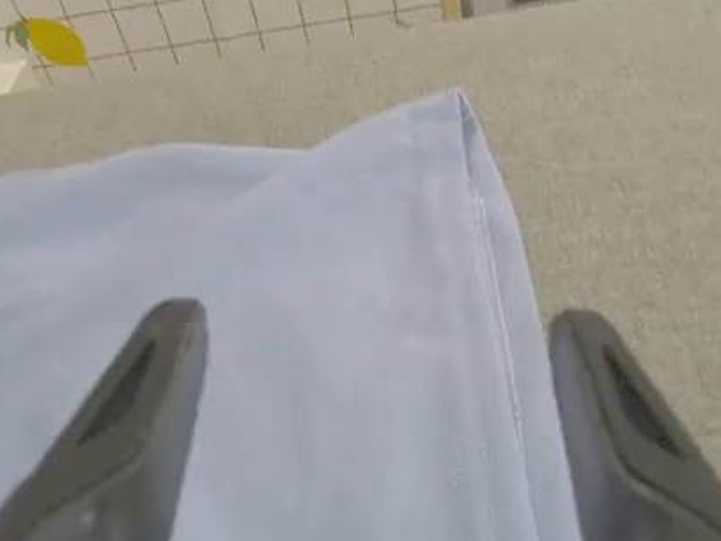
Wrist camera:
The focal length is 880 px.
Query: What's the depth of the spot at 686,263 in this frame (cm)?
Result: About 26.6 cm from the camera.
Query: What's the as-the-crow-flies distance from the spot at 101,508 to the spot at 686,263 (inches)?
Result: Around 8.8 in.
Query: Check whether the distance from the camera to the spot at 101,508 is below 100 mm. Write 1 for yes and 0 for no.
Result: 1
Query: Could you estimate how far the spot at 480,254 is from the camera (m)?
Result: It's 0.279 m away.
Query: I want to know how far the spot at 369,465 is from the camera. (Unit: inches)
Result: 9.0 in, roughly.
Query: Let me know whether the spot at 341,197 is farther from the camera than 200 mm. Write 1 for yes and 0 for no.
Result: 1
